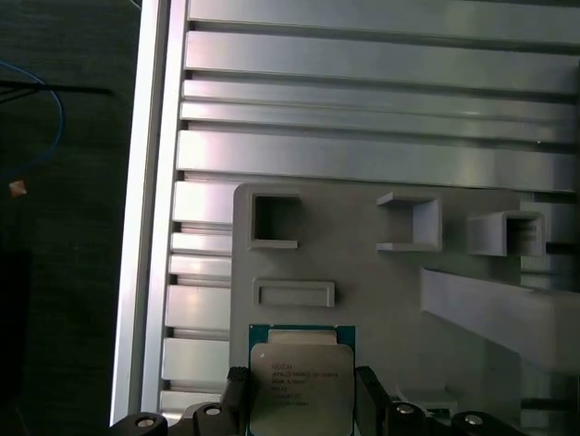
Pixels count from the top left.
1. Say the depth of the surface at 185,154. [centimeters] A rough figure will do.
28 centimeters
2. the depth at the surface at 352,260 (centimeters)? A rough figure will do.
27 centimeters
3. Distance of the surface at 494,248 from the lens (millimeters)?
243 millimeters
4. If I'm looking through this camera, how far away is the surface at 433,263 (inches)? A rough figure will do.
11 inches
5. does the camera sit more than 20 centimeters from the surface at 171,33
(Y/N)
Y
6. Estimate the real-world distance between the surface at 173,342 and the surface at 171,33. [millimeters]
239 millimeters
